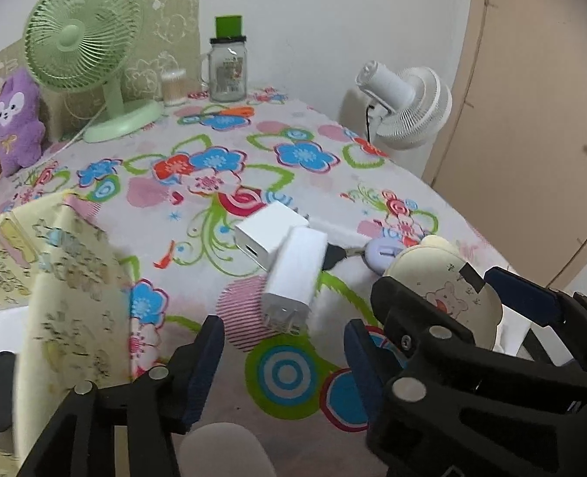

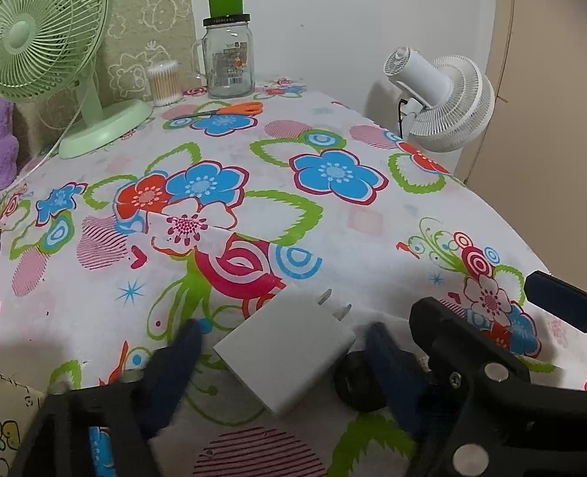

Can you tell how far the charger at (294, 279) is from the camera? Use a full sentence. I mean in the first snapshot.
Relative to the camera, the charger at (294, 279) sits at a depth of 156 millimeters.
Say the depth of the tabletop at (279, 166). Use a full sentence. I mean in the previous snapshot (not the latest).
The picture puts the tabletop at (279, 166) at a depth of 307 millimeters.
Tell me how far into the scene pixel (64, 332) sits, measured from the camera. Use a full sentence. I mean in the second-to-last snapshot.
Seen from the camera, pixel (64, 332) lies at a depth of 74 millimeters.
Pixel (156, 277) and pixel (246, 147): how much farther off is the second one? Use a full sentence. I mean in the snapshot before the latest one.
Compared with pixel (156, 277), pixel (246, 147) is farther from the lens by 150 millimeters.
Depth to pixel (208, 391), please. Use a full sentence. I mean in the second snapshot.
Pixel (208, 391) is at a depth of 103 millimeters.
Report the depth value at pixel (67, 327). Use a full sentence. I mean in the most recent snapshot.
Measured from the camera, pixel (67, 327) is 115 millimeters away.
